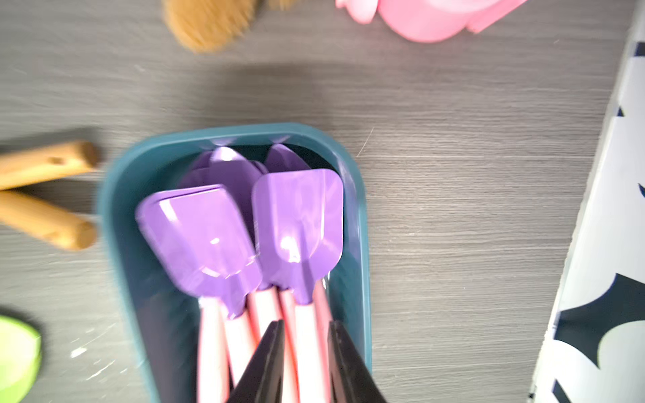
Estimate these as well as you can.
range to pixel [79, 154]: 0.17 m
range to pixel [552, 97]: 0.21 m
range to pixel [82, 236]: 0.17 m
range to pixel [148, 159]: 0.14 m
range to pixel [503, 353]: 0.27 m
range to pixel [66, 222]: 0.17 m
